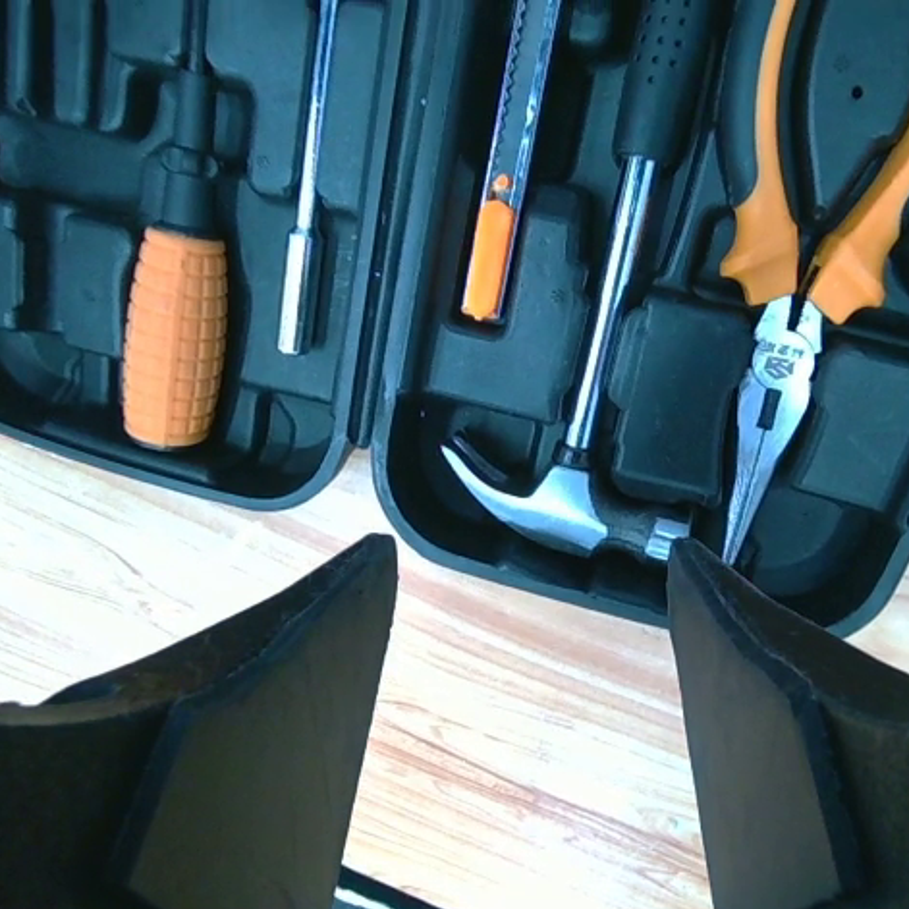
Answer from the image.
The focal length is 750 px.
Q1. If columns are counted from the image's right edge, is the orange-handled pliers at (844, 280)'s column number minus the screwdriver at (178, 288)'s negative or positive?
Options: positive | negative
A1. negative

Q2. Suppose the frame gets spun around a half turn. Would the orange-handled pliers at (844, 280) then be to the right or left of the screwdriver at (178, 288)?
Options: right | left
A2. left

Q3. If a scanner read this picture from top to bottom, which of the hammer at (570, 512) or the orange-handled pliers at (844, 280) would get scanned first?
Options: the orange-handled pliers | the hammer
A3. the orange-handled pliers

